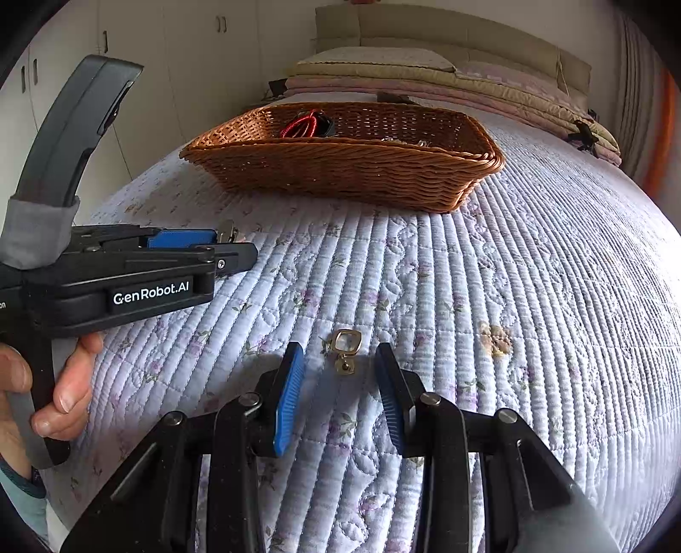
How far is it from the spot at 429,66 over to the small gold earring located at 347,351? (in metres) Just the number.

1.226

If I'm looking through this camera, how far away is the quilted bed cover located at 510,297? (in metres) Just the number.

0.141

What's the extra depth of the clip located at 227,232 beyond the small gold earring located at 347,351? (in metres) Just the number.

0.061

